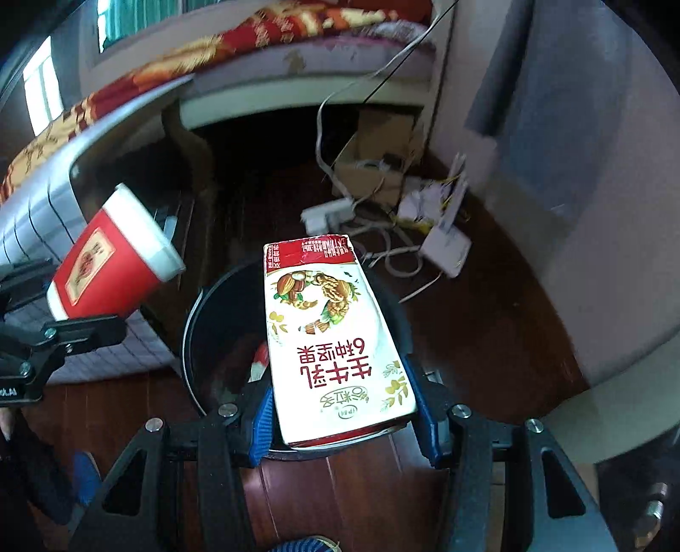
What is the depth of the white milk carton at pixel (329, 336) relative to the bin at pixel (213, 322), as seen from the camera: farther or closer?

Closer

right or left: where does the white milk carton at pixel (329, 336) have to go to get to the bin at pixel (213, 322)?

Left

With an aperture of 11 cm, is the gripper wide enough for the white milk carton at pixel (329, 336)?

Yes

